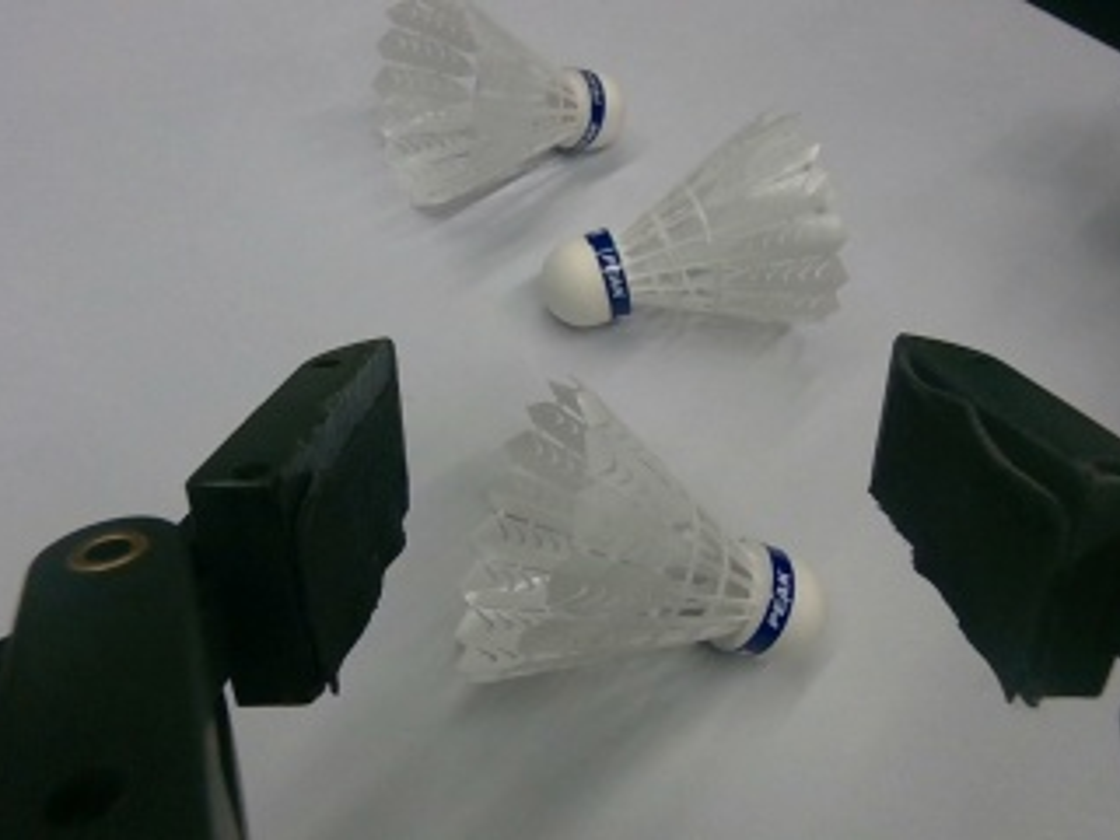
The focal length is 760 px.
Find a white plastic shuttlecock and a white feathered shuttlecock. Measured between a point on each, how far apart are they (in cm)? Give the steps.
White plastic shuttlecock: at (484, 106), depth: about 25.0 cm
White feathered shuttlecock: at (729, 253), depth: about 20.8 cm
Offset across the image: about 9.3 cm
Depth offset = 25.0 - 20.8 = 4.2 cm
Distance = sqrt(offset across the image^2 + depth offset^2) = sqrt(9.3^2 + 4.2^2) = 10.2 cm
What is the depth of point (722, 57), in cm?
32.9
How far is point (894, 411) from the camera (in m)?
0.10
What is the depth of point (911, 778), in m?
0.18
